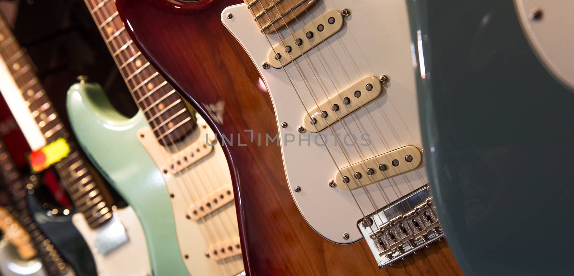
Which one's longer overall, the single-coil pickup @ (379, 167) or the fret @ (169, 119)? single-coil pickup
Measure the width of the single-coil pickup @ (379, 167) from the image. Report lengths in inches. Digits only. 0.8
